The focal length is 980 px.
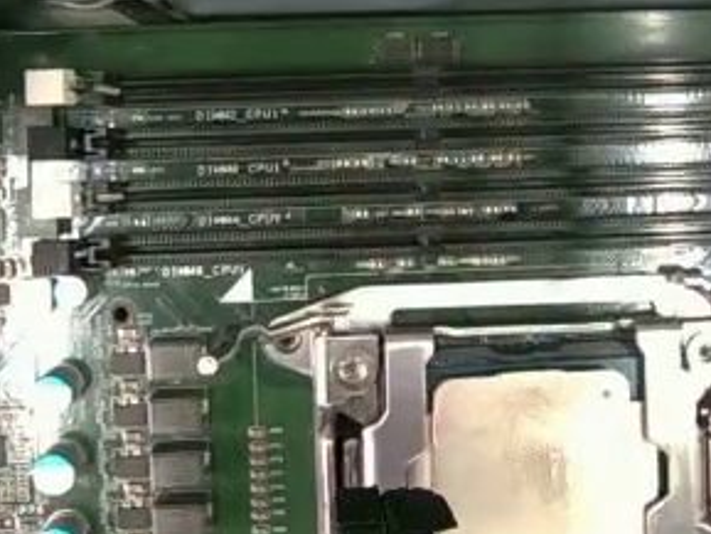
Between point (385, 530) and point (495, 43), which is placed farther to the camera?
point (495, 43)

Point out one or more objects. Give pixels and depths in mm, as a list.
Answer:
- cpu cover (702, 419): 196 mm

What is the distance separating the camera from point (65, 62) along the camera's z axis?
7.27 inches

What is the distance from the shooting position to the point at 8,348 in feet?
0.626

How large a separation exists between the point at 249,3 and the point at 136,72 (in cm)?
2.6

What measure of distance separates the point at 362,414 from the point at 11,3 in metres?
0.101

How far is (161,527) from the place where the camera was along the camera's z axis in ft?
0.625

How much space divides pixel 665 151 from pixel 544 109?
26 mm

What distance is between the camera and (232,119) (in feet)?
0.616

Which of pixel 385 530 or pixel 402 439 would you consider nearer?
pixel 385 530

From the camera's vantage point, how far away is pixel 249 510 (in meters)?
0.198

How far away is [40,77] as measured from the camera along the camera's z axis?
16.9 cm

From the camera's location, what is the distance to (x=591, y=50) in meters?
0.192

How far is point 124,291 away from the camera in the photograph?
0.628ft

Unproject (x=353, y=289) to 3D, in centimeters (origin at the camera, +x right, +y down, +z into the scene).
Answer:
(-0.1, 0.4, 19.4)

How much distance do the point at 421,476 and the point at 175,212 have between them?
0.069m

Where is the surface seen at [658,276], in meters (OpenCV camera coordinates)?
(0.060, 0.002, 0.197)
